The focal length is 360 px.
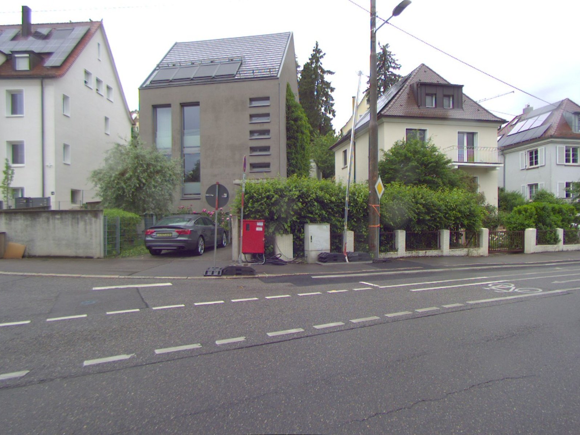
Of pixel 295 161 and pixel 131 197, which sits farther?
pixel 295 161

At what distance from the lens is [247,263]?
9002 mm

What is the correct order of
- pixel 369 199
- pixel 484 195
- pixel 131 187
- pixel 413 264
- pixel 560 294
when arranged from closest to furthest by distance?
pixel 560 294 → pixel 413 264 → pixel 369 199 → pixel 131 187 → pixel 484 195

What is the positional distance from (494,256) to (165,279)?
12.9 meters

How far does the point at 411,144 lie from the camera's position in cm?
1886

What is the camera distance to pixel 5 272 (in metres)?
8.18

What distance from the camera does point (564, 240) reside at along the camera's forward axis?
19.3 m

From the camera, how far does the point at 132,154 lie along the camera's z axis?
14566 mm

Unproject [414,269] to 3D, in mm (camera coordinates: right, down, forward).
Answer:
(3633, 1458, 10476)

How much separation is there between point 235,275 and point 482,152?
2298cm

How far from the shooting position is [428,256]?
1386 cm

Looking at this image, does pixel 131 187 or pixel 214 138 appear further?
pixel 214 138

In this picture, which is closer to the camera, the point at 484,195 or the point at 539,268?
the point at 539,268

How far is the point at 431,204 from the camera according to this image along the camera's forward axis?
1445 cm

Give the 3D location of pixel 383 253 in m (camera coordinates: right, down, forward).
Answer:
(3.44, 1.29, 13.18)

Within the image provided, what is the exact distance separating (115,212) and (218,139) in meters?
7.67

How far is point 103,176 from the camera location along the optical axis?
14.8 meters

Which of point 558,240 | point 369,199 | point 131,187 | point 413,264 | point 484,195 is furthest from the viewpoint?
point 484,195

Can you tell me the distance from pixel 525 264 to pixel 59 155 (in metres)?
25.3

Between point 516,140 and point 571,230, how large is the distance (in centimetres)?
1789

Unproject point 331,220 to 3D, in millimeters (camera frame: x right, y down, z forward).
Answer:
(1398, 113, 12060)

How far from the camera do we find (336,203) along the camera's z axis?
486 inches

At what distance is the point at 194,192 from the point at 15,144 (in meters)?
15.0
